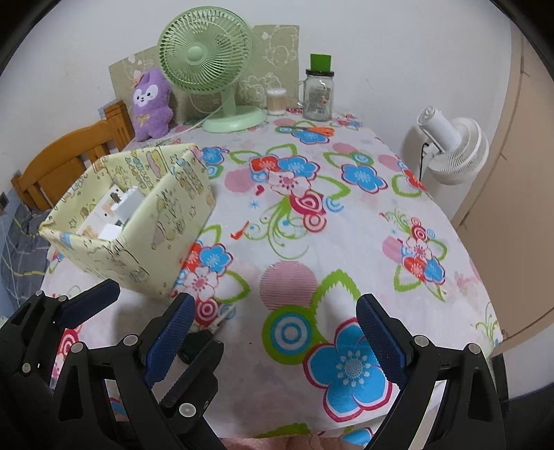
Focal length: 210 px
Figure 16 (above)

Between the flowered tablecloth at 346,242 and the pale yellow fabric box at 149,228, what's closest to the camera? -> The pale yellow fabric box.
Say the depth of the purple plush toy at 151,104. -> 423 mm.
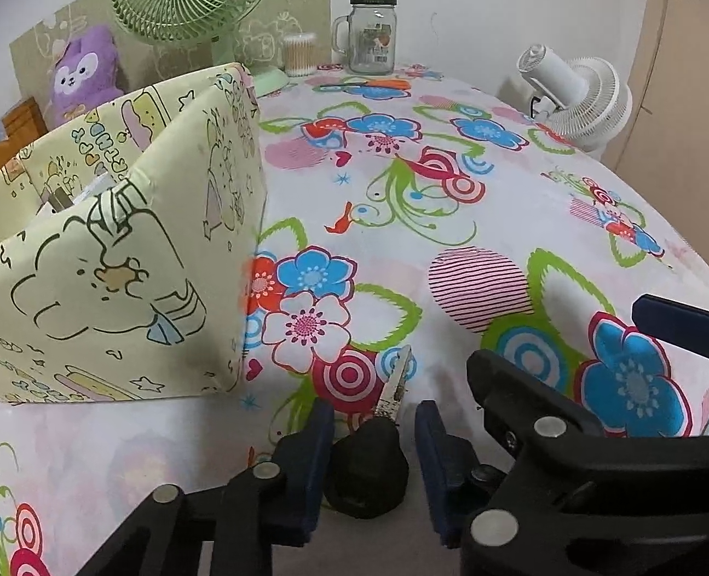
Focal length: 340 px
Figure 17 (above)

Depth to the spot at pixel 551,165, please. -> 267 mm.
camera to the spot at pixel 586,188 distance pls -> 246 mm.
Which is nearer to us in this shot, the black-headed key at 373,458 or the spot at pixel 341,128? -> The black-headed key at 373,458.
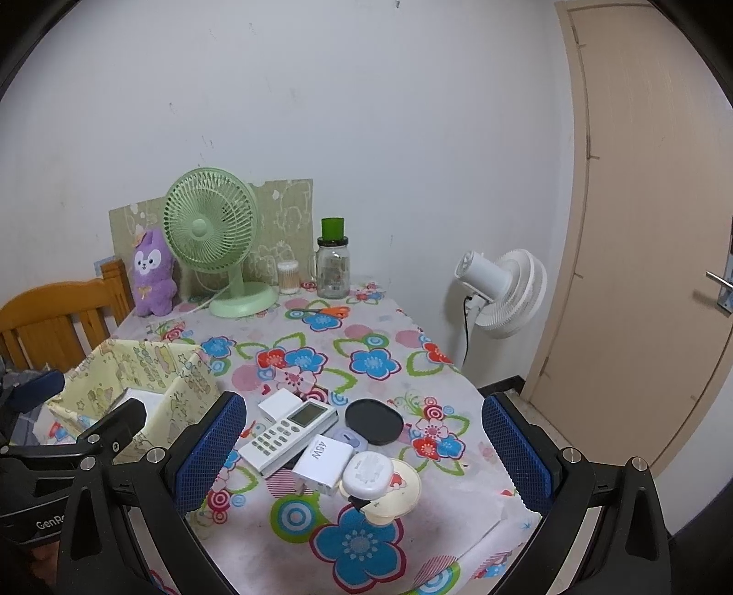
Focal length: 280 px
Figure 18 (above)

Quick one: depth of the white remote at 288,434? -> 280 mm.
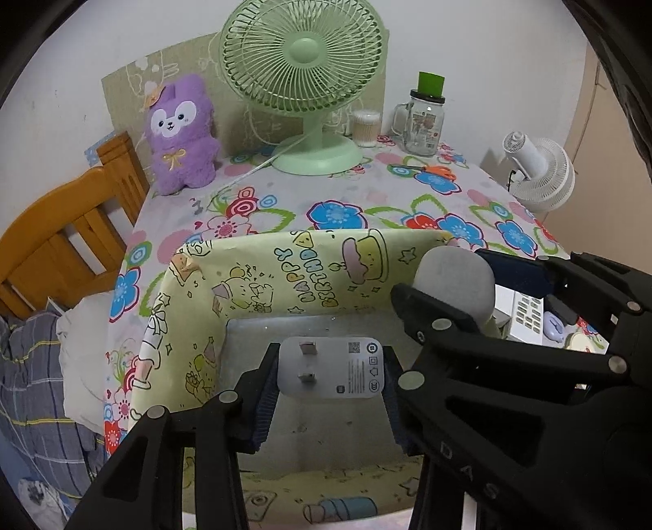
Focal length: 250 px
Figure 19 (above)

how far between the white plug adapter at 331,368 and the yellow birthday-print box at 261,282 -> 100 mm.
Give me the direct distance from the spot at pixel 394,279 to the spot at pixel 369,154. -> 367 mm.
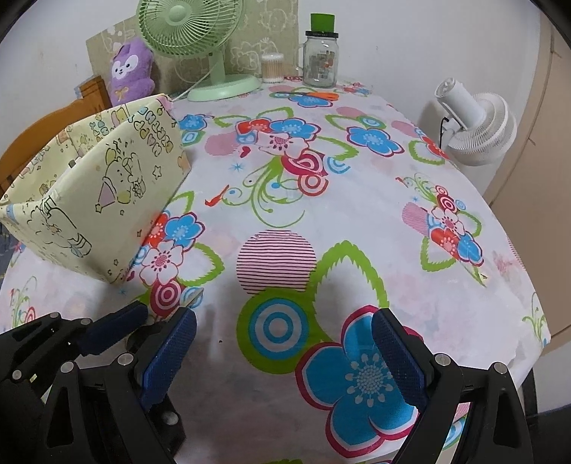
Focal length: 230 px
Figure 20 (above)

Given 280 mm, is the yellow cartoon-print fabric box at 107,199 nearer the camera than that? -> Yep.
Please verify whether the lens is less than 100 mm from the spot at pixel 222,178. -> Nope.
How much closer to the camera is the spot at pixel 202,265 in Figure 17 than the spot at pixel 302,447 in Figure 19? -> 60 mm.
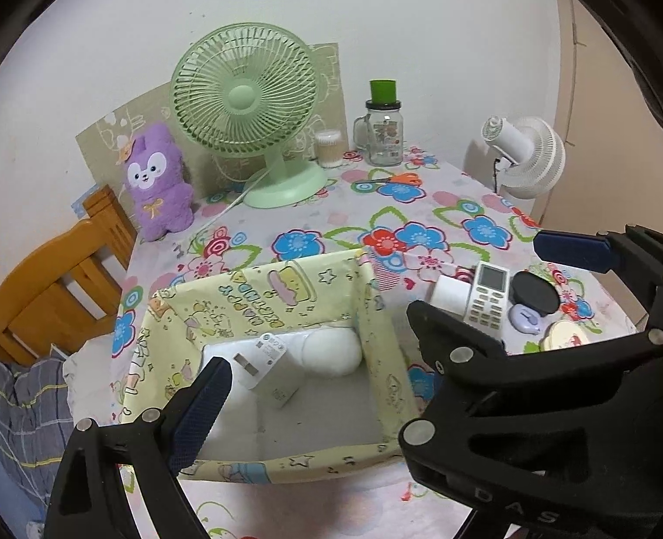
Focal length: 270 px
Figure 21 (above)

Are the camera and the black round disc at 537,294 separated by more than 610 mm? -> Nope.
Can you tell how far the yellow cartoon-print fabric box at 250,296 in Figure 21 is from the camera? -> 220 mm.
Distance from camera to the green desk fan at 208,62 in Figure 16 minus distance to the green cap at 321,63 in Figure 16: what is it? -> -75 mm.
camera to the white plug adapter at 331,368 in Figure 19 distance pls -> 96 mm.
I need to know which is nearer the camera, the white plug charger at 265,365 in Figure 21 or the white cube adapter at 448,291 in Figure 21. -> The white plug charger.
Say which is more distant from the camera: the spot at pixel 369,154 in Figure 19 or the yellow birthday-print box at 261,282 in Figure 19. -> The spot at pixel 369,154 in Figure 19.
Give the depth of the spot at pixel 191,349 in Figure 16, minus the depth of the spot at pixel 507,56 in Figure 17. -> -467 mm.
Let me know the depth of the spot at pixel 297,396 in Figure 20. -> 107 mm.
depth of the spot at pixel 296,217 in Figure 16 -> 267 mm.
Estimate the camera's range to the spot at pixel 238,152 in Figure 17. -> 143 mm.
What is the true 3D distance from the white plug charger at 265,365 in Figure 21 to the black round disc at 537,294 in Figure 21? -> 302 mm.
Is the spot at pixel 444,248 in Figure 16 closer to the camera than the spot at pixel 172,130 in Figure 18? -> Yep.
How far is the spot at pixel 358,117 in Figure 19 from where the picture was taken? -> 422 mm.
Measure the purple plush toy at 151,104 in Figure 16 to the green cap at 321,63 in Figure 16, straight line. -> 451 mm.
